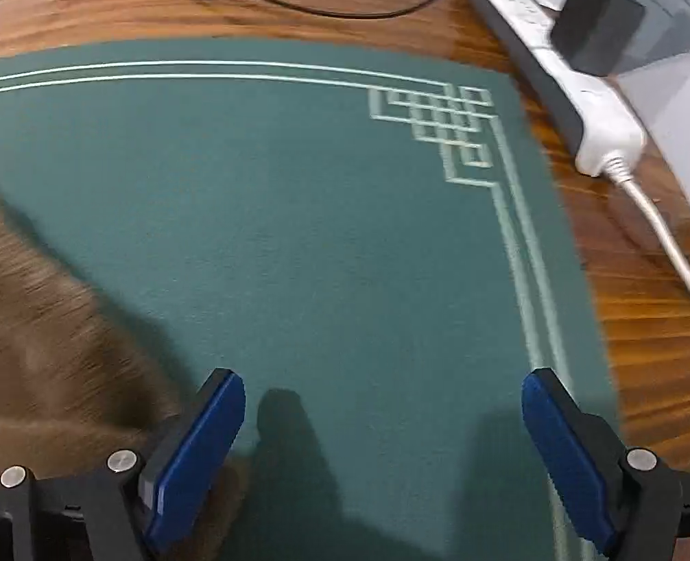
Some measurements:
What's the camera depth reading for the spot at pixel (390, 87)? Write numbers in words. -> Twenty-three centimetres
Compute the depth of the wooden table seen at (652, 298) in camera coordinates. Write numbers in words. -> Nineteen centimetres
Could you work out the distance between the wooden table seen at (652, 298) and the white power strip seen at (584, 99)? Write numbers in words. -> Thirteen centimetres
